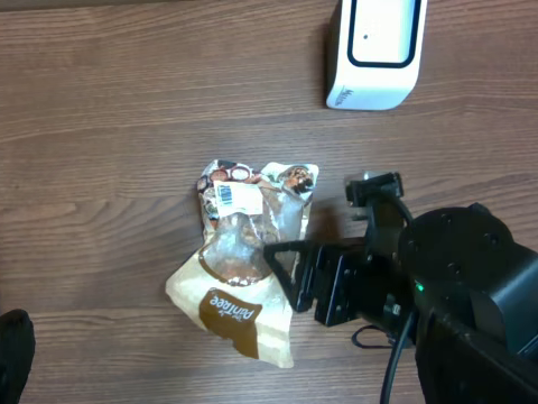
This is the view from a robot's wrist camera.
The horizontal offset in the image from the tool tip to the white label seen at 239,198 is 0.02 m to the right.
Along where the gripper points, the separation between its tips and the white label seen at 239,198 is 0.28 m.
